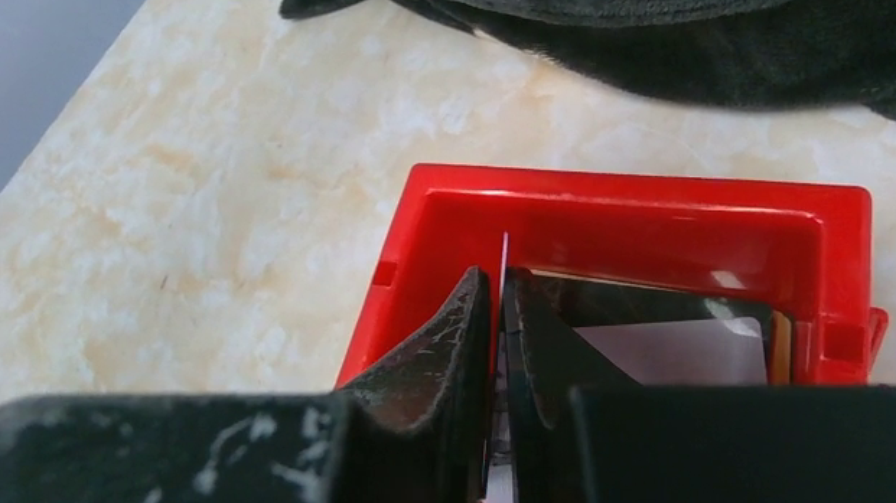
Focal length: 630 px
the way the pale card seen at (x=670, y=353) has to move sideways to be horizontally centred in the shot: left.
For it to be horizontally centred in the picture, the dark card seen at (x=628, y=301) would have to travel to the left.
